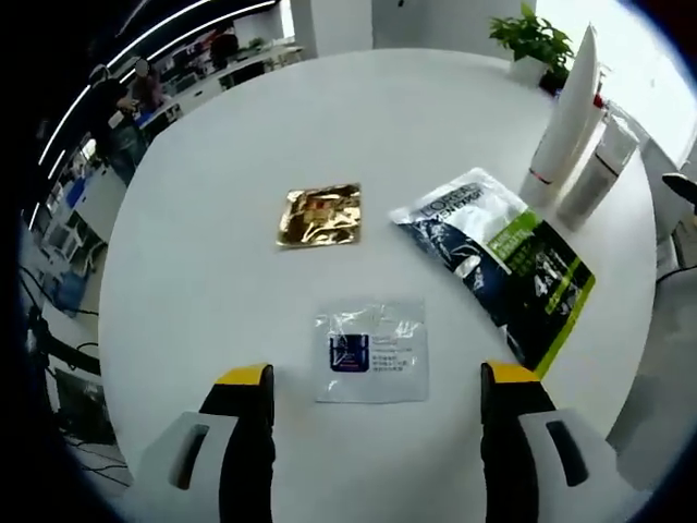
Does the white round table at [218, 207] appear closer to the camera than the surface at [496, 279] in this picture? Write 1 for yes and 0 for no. 0
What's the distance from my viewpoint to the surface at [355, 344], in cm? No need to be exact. about 13 cm
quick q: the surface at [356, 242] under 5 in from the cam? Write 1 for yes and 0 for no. 0
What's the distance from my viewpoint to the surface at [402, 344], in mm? about 128 mm
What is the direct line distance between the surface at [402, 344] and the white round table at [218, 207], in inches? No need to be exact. about 8 in
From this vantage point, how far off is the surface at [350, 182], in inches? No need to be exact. about 8 in
